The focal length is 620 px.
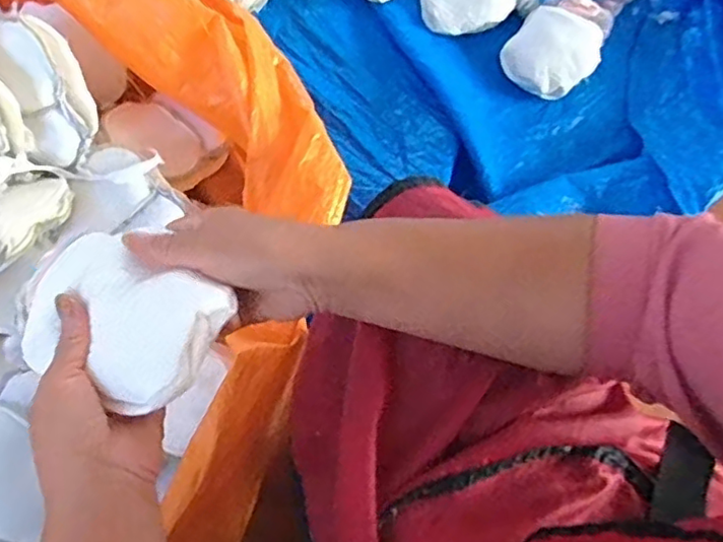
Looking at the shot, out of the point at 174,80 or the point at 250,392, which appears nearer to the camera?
the point at 250,392

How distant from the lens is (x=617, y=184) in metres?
0.917

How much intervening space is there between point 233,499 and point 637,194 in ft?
2.143

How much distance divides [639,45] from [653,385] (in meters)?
0.849

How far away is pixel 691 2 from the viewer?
3.530 feet

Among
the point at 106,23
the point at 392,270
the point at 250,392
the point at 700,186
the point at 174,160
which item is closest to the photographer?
the point at 392,270

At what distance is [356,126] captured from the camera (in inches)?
36.15

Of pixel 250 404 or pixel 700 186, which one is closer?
pixel 250 404

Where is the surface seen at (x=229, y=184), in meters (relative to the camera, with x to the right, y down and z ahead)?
(-0.187, -0.120, 0.837)

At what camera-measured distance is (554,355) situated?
1.322ft

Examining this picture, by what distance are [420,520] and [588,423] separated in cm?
12.1

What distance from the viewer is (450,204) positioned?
46.4 cm

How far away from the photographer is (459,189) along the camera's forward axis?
87.9 centimetres

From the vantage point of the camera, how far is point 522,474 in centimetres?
42.7

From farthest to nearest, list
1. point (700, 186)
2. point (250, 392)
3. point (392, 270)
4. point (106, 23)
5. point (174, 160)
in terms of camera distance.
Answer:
point (700, 186), point (174, 160), point (106, 23), point (250, 392), point (392, 270)

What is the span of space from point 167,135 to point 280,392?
0.377m

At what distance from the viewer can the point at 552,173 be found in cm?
94.6

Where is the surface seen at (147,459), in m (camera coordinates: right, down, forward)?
(-0.122, 0.106, 0.332)

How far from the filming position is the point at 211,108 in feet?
2.440

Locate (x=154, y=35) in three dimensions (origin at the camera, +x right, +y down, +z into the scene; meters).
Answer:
(-0.238, -0.269, 0.673)

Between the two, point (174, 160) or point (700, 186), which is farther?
point (700, 186)

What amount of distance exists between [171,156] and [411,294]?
488 millimetres

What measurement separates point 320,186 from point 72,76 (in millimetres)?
303
